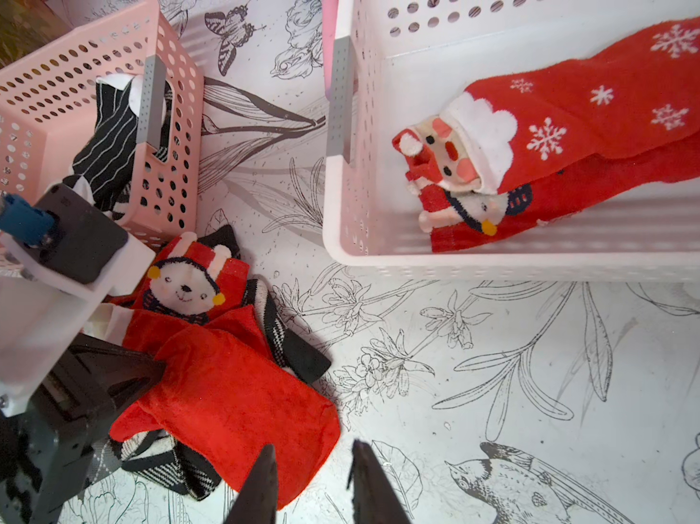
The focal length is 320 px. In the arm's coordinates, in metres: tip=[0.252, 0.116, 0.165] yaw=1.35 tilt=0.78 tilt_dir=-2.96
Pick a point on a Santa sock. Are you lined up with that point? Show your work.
Santa sock: pixel (228, 402)
Spot straight below the gripper: (391, 406)
Offset right in the image ~ -0.108 m
Offset up in the image ~ 0.002 m
Image right, in the arm's axes = (cos(yaw), sin(yaw)) = (cos(1.35), sin(1.35)) = (0.219, 0.976)
Image up, in the arm's axes = (-sin(yaw), cos(yaw)) = (-0.976, 0.219)
Move = offset right * image right + offset up * image up = -0.108 * (0.219, 0.976) + 0.002 * (-0.976, 0.219) = (-0.026, -0.105) m
New position = tip + move = (0.252, 0.116) + (-0.026, -0.105) = (0.226, 0.011) m
Length of the move = sqrt((-0.026)**2 + (-0.105)**2) = 0.108 m
Lined up (within 0.02 m)? 0.108 >= 0.02, so no
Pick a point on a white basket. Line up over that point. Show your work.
White basket: pixel (692, 231)
Spot straight below the gripper: (391, 406)
Offset right in the image ~ 0.184 m
Offset up in the image ~ 0.102 m
Image right, in the arm's axes = (cos(yaw), sin(yaw)) = (cos(1.35), sin(1.35)) = (0.219, 0.976)
Image up, in the arm's axes = (-sin(yaw), cos(yaw)) = (-0.976, 0.219)
Move = offset right * image right + offset up * image up = 0.184 * (0.219, 0.976) + 0.102 * (-0.976, 0.219) = (-0.059, 0.202) m
New position = tip + move = (0.252, 0.116) + (-0.059, 0.202) = (0.193, 0.318) m
Length of the move = sqrt((-0.059)**2 + 0.202**2) = 0.210 m
Lined up already (within 0.02 m)? 0.210 >= 0.02, so no
